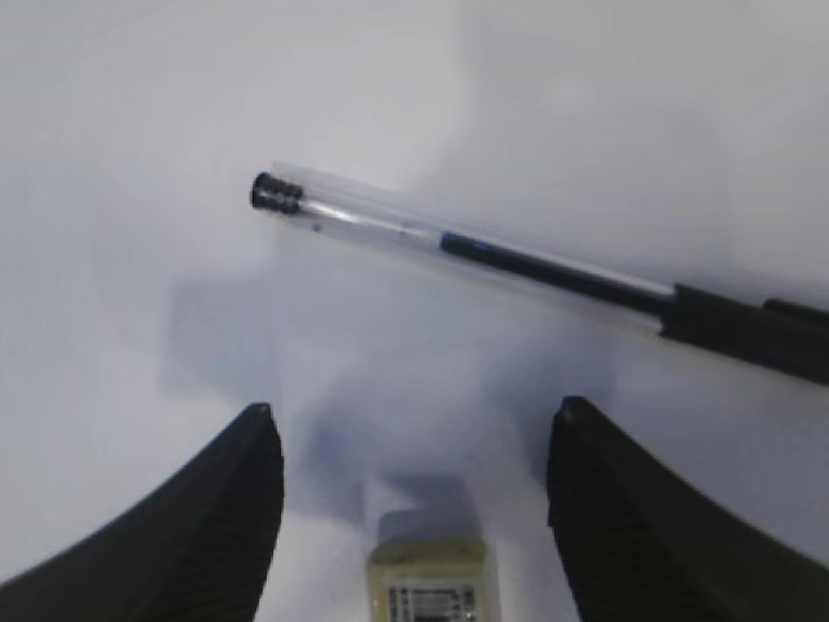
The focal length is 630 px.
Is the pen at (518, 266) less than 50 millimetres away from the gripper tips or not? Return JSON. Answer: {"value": true}
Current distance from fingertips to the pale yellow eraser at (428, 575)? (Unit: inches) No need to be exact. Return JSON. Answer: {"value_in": 1}
